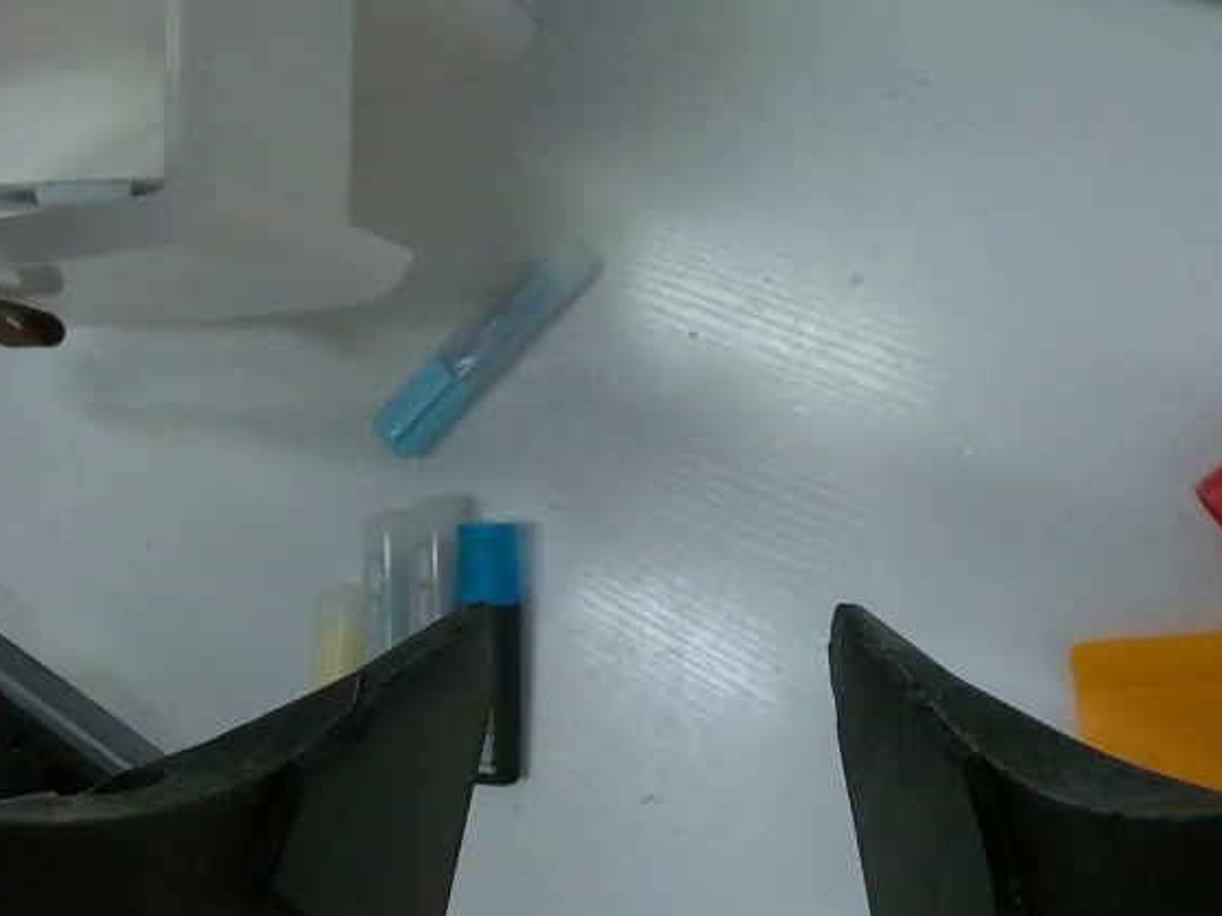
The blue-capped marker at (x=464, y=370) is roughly 2.3 centimeters across.
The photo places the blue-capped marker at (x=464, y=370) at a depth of 34.3 centimeters.
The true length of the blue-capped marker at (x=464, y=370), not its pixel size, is 11.3 centimeters.
